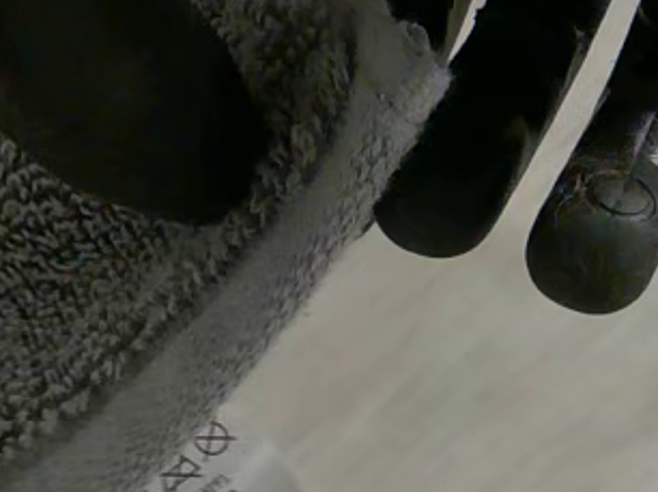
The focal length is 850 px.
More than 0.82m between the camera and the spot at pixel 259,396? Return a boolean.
false
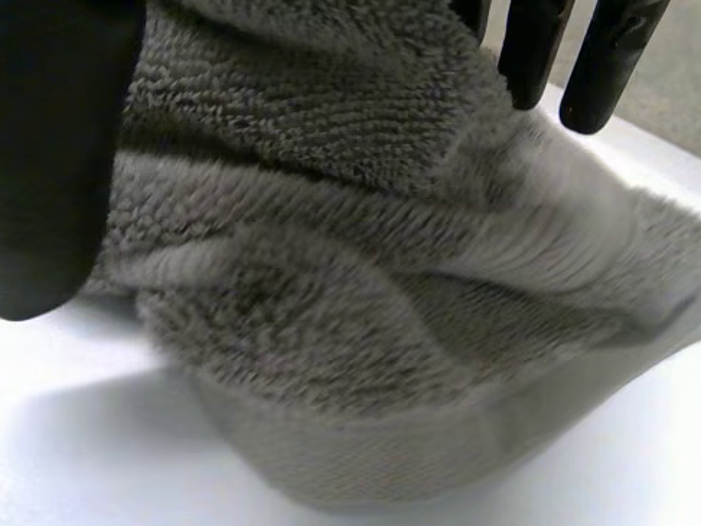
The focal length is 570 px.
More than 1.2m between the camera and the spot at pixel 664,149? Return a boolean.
false
